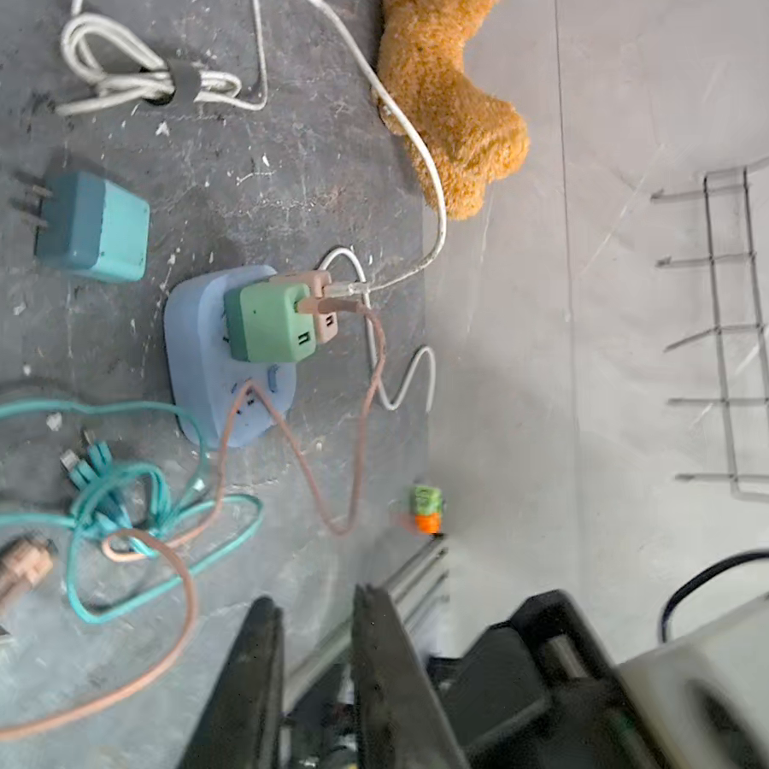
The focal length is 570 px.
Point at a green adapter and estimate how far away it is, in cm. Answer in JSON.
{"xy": [271, 333], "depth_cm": 31.9}
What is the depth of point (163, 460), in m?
0.330
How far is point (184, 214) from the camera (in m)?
0.355
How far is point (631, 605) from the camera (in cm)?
68.0
